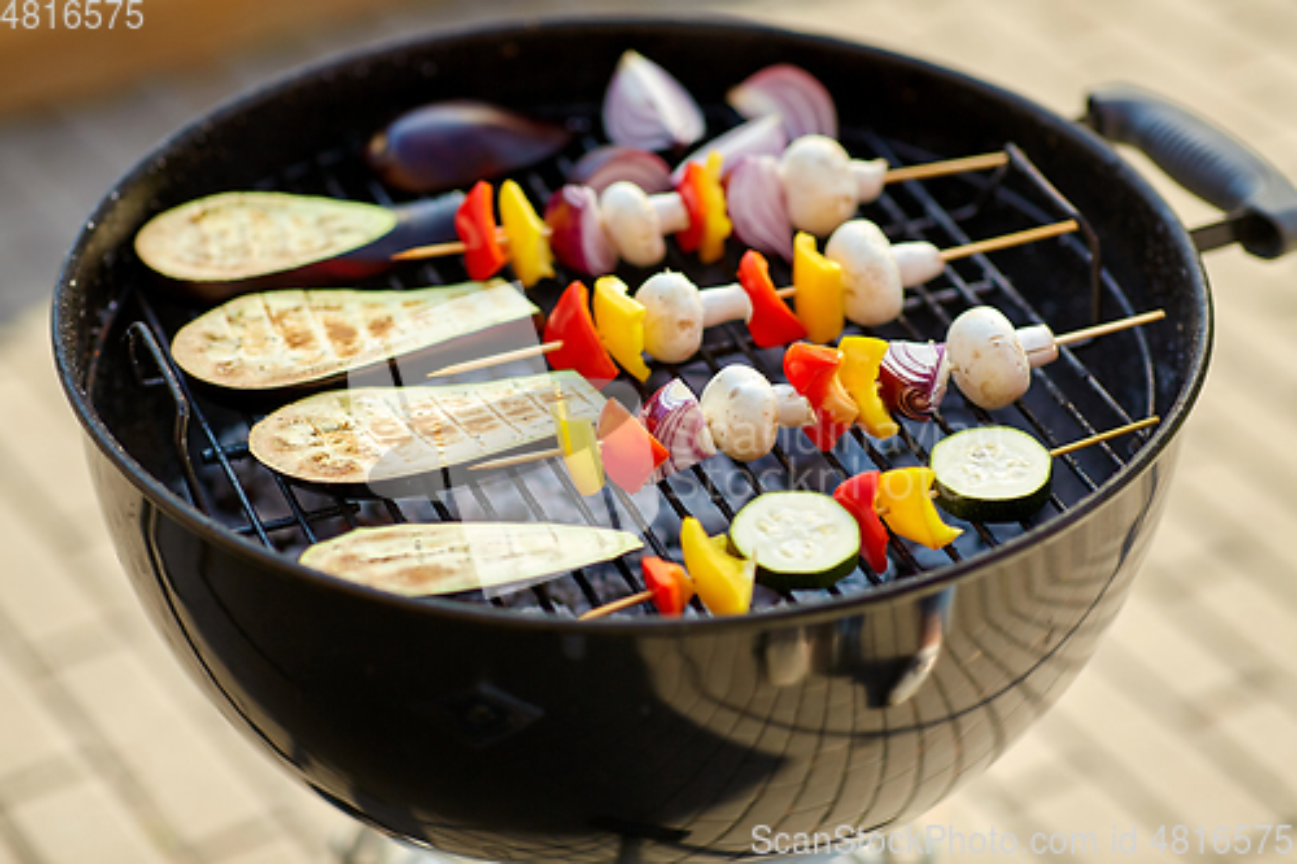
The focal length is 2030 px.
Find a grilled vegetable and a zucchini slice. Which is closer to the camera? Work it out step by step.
Grilled vegetable: at (333, 330), depth ≈ 74.8 cm
Zucchini slice: at (797, 540), depth ≈ 67.6 cm
Comparison: 67.6 < 74.8
Answer: zucchini slice
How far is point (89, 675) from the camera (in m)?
1.043
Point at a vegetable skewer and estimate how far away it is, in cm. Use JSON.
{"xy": [758, 304], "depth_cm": 75.2}
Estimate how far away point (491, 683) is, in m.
0.615
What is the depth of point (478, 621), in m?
0.599
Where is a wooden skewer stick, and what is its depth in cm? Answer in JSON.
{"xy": [891, 180], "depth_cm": 81.9}
